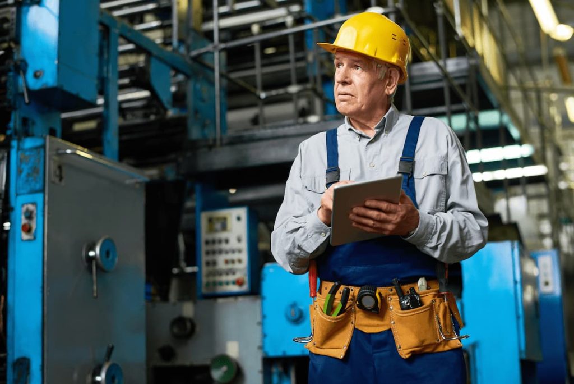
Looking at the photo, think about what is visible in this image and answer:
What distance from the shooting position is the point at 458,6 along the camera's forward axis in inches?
216

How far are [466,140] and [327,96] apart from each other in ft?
4.76

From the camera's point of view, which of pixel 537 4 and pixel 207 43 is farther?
pixel 537 4

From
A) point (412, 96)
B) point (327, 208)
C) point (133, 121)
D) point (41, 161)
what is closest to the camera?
point (327, 208)

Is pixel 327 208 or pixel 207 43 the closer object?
pixel 327 208

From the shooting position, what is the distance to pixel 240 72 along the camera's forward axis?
6.52 m

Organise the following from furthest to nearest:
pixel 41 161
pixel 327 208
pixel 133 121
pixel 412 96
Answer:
1. pixel 412 96
2. pixel 133 121
3. pixel 41 161
4. pixel 327 208

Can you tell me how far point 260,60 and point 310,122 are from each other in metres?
1.21

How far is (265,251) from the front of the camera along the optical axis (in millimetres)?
6238

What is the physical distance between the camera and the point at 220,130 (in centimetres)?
495

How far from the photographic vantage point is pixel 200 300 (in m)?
4.64

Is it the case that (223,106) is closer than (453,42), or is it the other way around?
(223,106)

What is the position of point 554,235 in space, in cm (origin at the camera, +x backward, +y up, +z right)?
(-755, -47, 288)

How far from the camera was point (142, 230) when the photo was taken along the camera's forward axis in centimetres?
435

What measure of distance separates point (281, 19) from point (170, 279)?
232 centimetres

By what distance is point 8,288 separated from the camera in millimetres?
3525

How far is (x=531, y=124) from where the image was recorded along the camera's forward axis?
49.3 ft

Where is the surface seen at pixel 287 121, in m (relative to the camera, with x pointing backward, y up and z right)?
(-6.34, 0.64, 0.00)

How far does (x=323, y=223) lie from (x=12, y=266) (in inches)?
85.2

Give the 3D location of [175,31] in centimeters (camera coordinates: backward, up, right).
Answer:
(-526, 120, -83)

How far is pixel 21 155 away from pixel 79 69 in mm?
604

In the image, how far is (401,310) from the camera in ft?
6.47

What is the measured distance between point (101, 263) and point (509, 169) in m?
5.71
